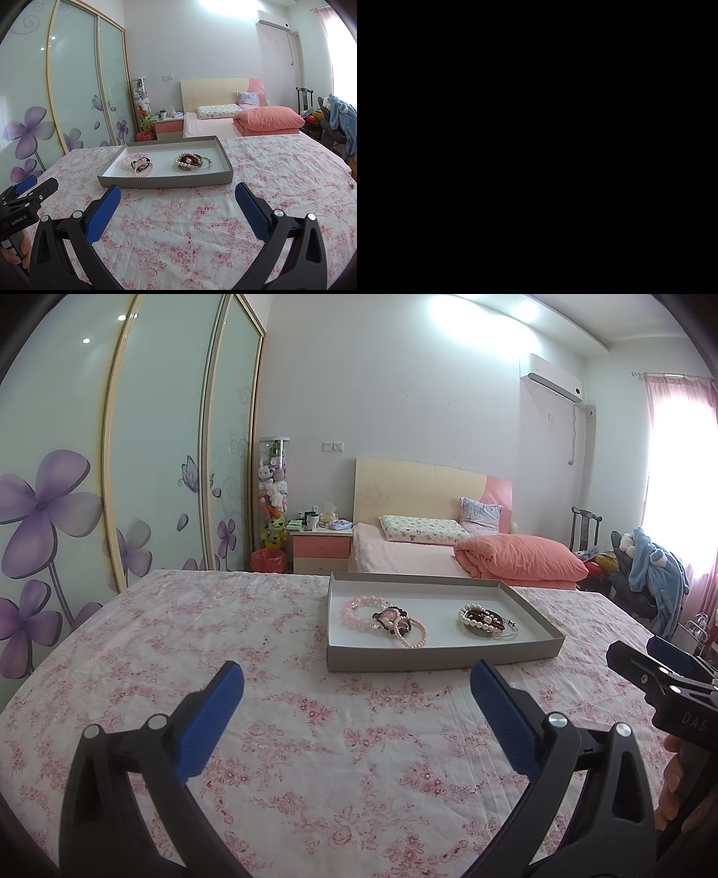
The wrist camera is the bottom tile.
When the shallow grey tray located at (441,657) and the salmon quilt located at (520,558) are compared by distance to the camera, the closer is the shallow grey tray.
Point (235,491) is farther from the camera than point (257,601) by 139 centimetres.
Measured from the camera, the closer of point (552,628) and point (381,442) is point (552,628).
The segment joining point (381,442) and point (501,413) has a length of 125 centimetres.
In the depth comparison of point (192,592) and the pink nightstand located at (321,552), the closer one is point (192,592).
